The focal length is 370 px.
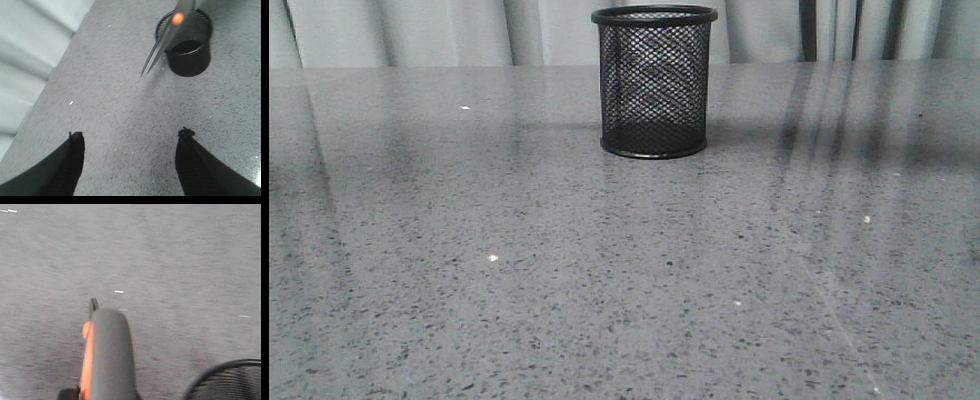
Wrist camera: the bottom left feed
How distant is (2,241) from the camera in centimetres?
67.7

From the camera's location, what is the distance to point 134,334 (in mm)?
432

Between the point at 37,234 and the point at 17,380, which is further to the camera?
the point at 37,234

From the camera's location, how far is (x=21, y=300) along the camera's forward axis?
1.794 feet

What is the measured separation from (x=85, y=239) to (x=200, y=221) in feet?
0.584

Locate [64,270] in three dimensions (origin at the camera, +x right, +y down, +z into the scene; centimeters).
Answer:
(-9.8, -4.6, 55.3)

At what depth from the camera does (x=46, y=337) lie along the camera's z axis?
480 mm

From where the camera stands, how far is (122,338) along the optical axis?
0.091 metres

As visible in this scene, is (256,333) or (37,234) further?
(37,234)

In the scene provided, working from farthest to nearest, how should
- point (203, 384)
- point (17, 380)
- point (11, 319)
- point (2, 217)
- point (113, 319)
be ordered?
point (2, 217) > point (11, 319) > point (17, 380) > point (203, 384) > point (113, 319)

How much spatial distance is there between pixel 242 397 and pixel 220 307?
0.136 metres

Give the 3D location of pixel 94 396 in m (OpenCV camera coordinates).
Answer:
(-0.007, 0.020, 0.077)

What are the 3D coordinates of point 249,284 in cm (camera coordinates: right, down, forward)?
(12.8, -1.8, 41.9)

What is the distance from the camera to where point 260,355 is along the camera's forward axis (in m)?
0.364

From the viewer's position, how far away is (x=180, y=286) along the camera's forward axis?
45.2 cm

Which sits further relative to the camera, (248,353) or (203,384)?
(248,353)

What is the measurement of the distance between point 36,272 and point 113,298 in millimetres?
164

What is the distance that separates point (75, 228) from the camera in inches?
24.08

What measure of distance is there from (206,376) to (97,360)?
19.7 cm

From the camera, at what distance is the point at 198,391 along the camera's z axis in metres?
0.272

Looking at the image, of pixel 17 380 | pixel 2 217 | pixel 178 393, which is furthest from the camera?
pixel 2 217

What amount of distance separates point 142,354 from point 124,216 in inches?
10.01

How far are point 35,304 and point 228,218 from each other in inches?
11.17
